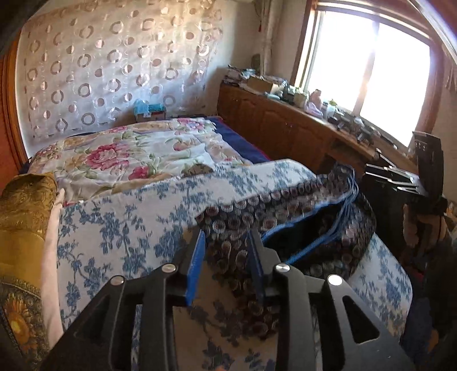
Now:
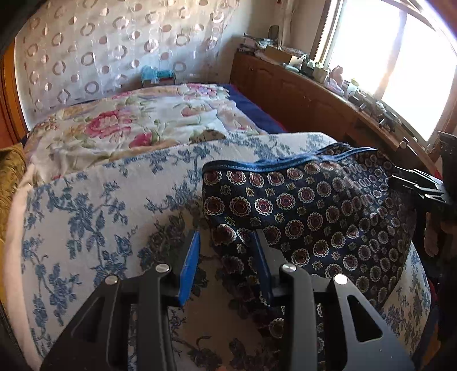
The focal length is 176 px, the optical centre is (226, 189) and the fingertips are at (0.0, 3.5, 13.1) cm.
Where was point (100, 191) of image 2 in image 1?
[123, 211]
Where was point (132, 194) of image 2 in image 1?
[147, 213]
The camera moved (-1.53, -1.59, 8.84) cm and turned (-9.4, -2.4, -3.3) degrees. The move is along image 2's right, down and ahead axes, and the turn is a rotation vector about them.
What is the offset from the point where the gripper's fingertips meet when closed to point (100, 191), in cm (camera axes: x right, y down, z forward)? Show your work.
Same point in image 1: (123, 211)
Lens distortion: too large to triangulate
Depth by eye ~ 14.2 cm
Right of the camera ~ -12.6 cm
Down from the camera ~ 0.2 cm
Offset = (right, down, depth) - fingertips = (-12.6, 0.2, 14.2) - (0.0, 3.5, 13.1) = (-12.6, -3.3, 1.1) cm
Is that point where the fingertips would close? no
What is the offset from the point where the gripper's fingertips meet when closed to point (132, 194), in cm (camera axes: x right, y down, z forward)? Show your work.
Same point in image 1: (147, 213)
Lens distortion: noticeable, but triangulation still works here
Corrected for the turn = (147, 213) rotated by (9.4, 2.4, 3.3) degrees = (156, 180)
Disparity in x = 156 - 132 = 24 px
Pixels from centre = 156 - 226 = -70 px
Depth = (focal length * move right - pixels from centre * move ahead) / disparity = (176 * (-1.53) - (-70) * 8.84) / 24 = (-269.28 - (-618.8)) / 24 = 349.52 / 24 = 14.6 cm
Right of the camera ~ -8.7 cm
Down from the camera ~ 0.5 cm
Offset = (right, down, depth) - fingertips = (-8.7, 0.5, 14.6) - (0.0, 3.5, 13.1) = (-8.7, -3.0, 1.5) cm
Is that point where the fingertips would close? no
